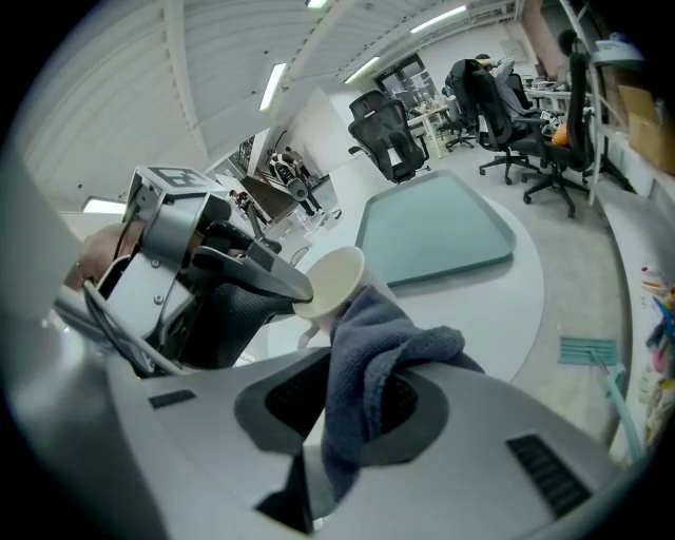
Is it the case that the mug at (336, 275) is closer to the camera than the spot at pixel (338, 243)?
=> Yes
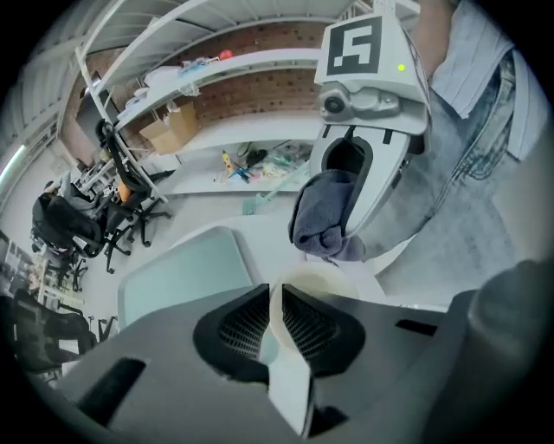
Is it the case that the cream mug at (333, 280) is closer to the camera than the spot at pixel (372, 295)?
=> Yes
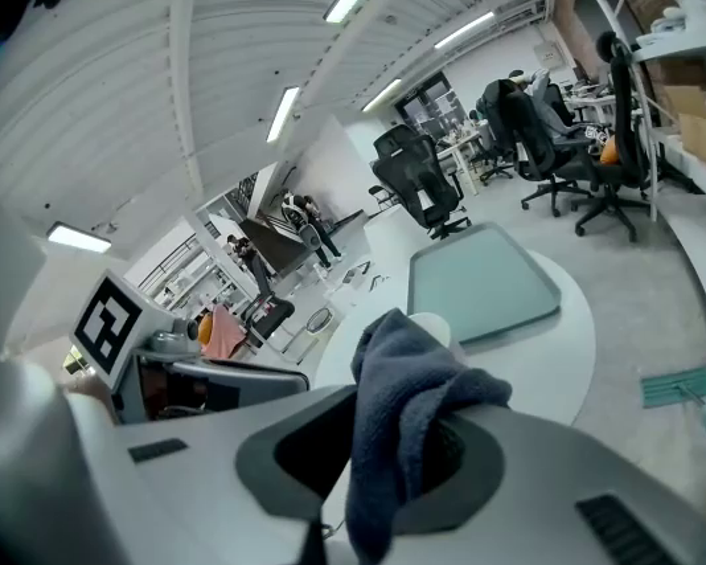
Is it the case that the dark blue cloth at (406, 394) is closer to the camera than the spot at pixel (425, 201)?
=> Yes
